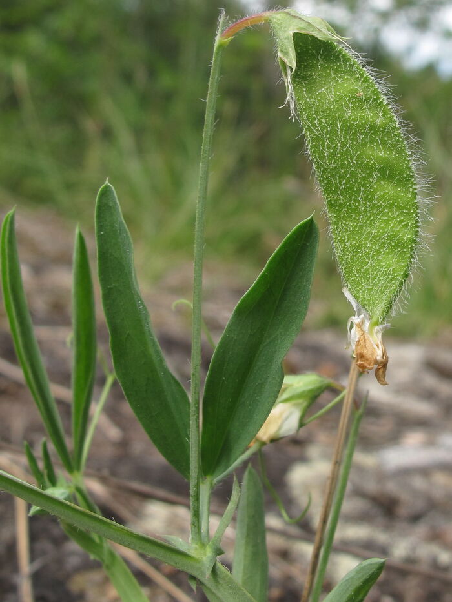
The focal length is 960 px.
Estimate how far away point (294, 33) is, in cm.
8.9
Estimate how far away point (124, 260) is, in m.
0.096
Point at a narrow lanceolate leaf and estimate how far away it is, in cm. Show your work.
Position in the image: (137, 341)
Edge pixels: (101, 188), (181, 472)
Size in pixels = sqrt((181 - 101)**2 + (472 - 188)**2) = 295 px
Physical size ~ 2.9 cm
Depth = focal length * physical size / size in pixels = 960 * 2.9 / 295 = 9.4 cm
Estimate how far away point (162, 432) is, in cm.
9.6
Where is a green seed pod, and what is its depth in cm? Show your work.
Position in the image: (356, 179)
Edge pixels: (291, 13), (384, 382)
Size in pixels = sqrt((384 - 291)**2 + (382 - 13)**2) = 381 px
Physical size ~ 3.6 cm
Depth = focal length * physical size / size in pixels = 960 * 3.6 / 381 = 9.1 cm
